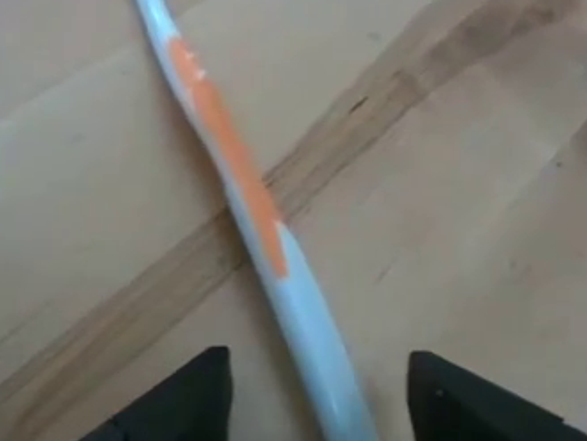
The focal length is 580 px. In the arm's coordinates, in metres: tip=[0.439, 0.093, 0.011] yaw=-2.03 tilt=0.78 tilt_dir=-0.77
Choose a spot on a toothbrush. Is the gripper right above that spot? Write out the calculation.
Toothbrush: pixel (310, 331)
Going straight down, the gripper lands at: (319, 372)
Error right in the picture ~ -0.005 m
Error up in the picture ~ 0.005 m
Picture right, in the arm's axes = (cos(yaw), sin(yaw)) = (cos(-2.03), sin(-2.03)) = (-0.443, -0.896)
Picture up, in the arm's axes = (-sin(yaw), cos(yaw)) = (0.896, -0.443)
Move = error right * picture right + error up * picture up = -0.005 * (-0.443, -0.896) + 0.005 * (0.896, -0.443) = (0.007, 0.002) m
Goal = tip + move = (0.439, 0.093) + (0.007, 0.002) = (0.446, 0.095) m
Distance to move = sqrt(0.007**2 + 0.002**2) = 0.007 m
Lined up (within 0.02 m)? 0.007 < 0.02, so yes
